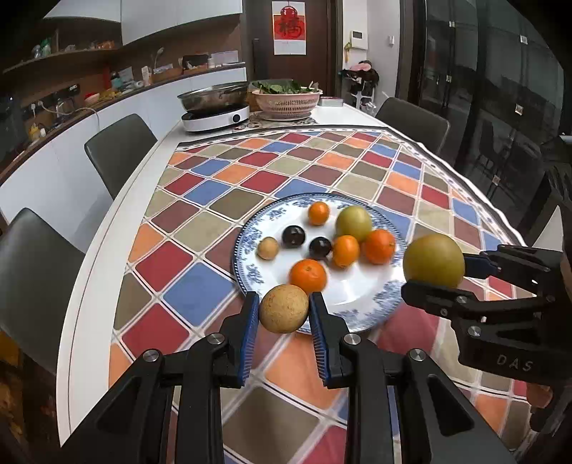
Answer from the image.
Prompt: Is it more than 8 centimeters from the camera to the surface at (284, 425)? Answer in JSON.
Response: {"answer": true}

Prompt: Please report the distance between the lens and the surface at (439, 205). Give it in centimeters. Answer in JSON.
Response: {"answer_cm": 34}

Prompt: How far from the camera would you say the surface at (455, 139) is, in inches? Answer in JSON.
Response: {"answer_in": 42}

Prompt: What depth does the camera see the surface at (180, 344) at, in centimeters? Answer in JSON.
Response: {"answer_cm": 19}

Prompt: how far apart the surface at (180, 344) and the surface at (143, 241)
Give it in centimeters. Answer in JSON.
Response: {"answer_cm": 19}

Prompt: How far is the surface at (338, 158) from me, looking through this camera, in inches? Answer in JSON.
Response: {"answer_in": 18}

